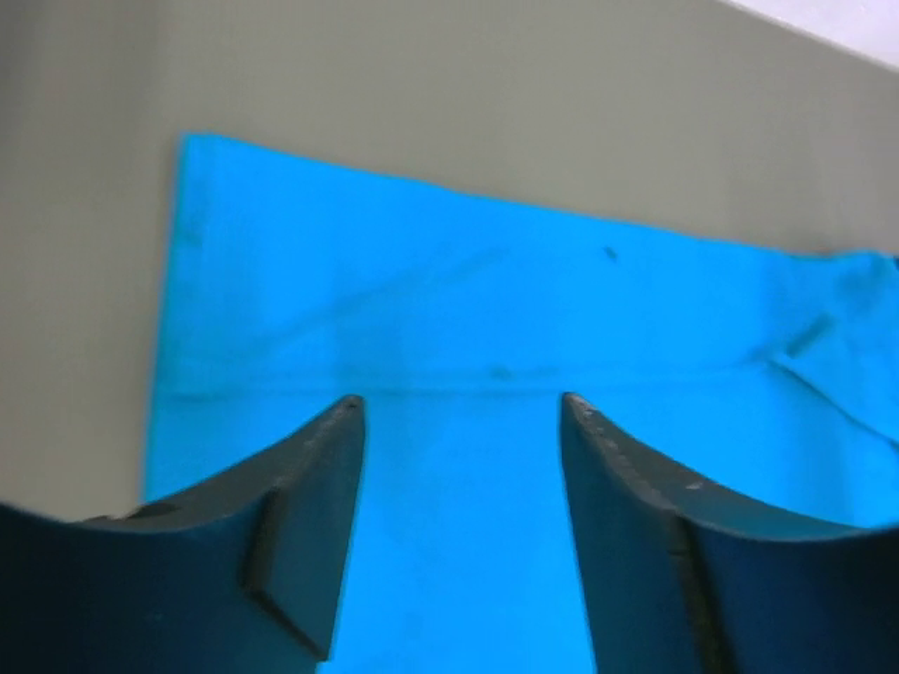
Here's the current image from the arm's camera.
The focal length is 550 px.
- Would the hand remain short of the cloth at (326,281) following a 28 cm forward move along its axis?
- no
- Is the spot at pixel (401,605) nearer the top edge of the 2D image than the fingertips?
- No.
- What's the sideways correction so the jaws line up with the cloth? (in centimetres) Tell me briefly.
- I'd say 6.8 cm to the left.
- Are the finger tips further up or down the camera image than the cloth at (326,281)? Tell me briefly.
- The finger tips are further down in the camera image.
